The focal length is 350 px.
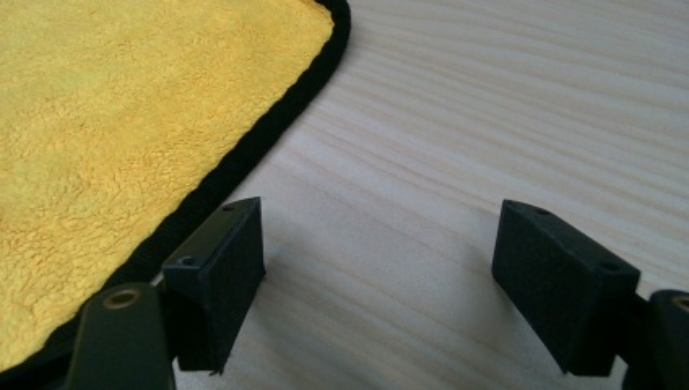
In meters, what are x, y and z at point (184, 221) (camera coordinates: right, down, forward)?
(-0.051, 0.009, 0.112)

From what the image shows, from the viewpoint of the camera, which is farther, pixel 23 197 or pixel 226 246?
pixel 23 197

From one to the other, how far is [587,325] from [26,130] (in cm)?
18.0

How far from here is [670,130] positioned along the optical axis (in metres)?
0.135

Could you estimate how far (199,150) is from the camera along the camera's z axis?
12.6cm

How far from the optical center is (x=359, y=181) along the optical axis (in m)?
0.123

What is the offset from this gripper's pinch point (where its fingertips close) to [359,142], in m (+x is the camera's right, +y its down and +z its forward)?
(-0.003, -0.026, 0.020)

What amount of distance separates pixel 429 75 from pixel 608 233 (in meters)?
0.088

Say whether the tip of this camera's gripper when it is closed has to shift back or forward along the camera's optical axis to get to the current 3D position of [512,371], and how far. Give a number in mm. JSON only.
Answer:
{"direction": "back", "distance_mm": 19}

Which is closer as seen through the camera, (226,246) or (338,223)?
(226,246)

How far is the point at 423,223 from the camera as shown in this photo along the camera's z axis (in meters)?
0.115

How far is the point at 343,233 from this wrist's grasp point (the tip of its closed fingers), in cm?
1.1

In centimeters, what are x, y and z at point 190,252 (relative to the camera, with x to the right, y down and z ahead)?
(-2.8, 1.1, 6.4)

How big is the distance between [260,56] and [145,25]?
6.0 centimetres

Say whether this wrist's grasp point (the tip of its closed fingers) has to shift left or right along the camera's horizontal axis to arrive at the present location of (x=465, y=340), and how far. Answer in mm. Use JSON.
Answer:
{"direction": "right", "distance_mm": 25}

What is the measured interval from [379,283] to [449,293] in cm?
2.1

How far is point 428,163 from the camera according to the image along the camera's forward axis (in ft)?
0.418

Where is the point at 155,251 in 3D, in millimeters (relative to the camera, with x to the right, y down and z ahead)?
(-57, 17, 107)

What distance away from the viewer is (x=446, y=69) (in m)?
0.152

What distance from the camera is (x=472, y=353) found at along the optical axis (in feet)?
0.314

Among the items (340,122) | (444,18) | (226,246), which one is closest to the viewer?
(226,246)

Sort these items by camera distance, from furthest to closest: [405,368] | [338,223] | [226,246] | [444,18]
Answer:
[444,18]
[338,223]
[405,368]
[226,246]

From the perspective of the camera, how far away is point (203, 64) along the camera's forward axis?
0.148m

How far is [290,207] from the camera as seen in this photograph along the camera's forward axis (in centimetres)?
11.8

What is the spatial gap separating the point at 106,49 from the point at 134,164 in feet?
0.225

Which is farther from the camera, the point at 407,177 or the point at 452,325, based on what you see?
the point at 407,177

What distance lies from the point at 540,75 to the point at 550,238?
0.109 meters
